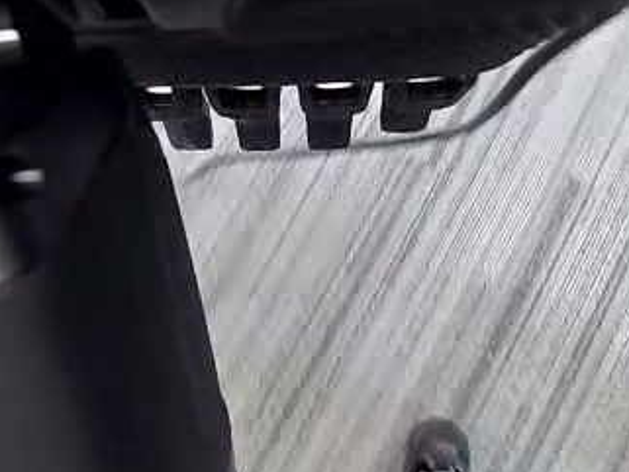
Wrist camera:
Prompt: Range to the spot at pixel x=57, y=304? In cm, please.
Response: 4.2 centimeters

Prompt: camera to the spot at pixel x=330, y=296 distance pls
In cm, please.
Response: 62.5 centimeters

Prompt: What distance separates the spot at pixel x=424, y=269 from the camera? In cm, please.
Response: 62.2 centimeters

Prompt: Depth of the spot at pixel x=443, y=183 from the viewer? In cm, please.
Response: 64.8 centimeters

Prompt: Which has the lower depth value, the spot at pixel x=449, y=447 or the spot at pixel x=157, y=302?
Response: the spot at pixel x=157, y=302

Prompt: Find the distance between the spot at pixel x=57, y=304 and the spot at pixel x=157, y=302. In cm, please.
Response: 1.1 centimeters

